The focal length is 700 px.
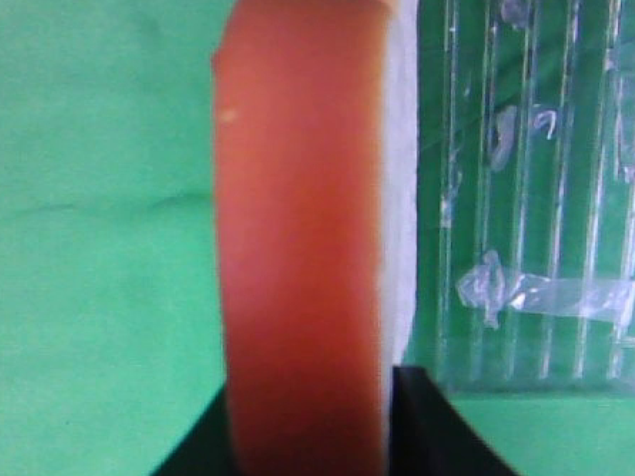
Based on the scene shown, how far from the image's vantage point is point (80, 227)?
22.5 centimetres

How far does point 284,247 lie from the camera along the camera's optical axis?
8.0 centimetres

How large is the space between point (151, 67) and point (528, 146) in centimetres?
11.3

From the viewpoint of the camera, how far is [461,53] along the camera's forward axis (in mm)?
202

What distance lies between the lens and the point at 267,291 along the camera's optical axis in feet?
0.27

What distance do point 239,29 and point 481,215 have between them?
5.95 inches

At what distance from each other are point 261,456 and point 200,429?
0.034ft

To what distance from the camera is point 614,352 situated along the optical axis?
0.761 feet

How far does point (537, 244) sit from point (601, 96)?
0.05 metres

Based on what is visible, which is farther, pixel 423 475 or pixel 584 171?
pixel 584 171

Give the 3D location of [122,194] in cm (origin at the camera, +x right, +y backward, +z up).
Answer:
(-6.1, -22.1, 1.4)

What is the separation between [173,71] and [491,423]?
6.15 inches

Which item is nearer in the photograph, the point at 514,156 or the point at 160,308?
the point at 514,156

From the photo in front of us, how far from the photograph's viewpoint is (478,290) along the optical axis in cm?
22.5

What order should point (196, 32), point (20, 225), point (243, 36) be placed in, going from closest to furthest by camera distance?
1. point (243, 36)
2. point (196, 32)
3. point (20, 225)

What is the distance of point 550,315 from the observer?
22.8 centimetres

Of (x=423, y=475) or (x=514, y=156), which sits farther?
(x=514, y=156)

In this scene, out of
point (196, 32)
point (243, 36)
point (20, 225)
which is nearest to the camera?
point (243, 36)

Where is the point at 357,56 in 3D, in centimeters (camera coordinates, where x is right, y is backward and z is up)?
(0.4, -7.7, 2.0)

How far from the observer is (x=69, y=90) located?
0.690 feet

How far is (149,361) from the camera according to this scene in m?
0.24

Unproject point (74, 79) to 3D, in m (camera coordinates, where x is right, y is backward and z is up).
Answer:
(-0.072, -0.209, 0.047)

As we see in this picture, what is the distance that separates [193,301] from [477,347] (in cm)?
9.5
